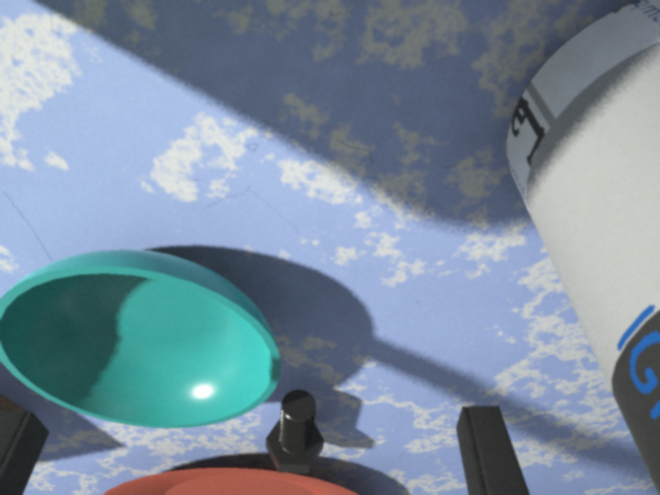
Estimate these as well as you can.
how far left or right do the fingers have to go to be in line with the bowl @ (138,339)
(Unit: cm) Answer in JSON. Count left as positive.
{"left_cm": 5.7}

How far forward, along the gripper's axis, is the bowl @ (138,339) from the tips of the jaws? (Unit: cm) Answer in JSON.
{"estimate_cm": 6.2}

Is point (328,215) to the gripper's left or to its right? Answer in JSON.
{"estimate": "right"}

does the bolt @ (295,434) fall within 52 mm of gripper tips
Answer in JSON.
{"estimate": false}

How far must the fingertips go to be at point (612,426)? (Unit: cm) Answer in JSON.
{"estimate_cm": 22.8}

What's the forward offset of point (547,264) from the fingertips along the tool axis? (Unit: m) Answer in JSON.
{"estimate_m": 0.067}

